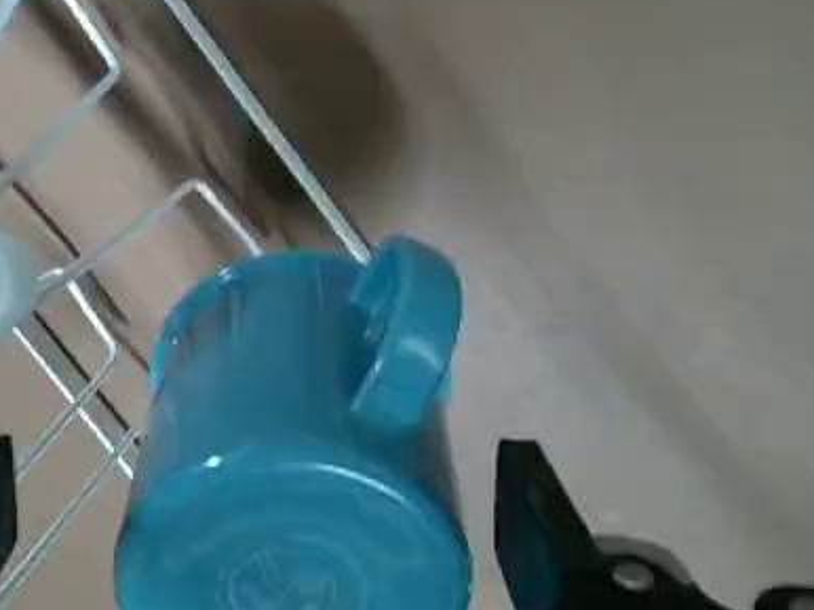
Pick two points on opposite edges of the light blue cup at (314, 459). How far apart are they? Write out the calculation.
Actual size ≈ 5.7 cm
Endpoints: (140, 459), (446, 459)
Size in the image = 446 − 140 = 306 px
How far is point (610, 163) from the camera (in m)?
0.279
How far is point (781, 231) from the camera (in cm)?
27.8
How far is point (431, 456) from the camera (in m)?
0.148
